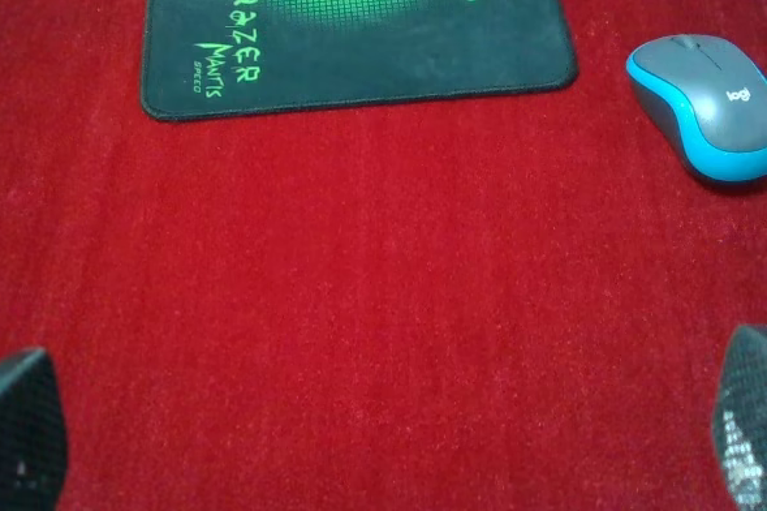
1. Would you say the mouse at (709, 107) is less than 0.6m from the gripper's fingertips? Return a boolean.
True
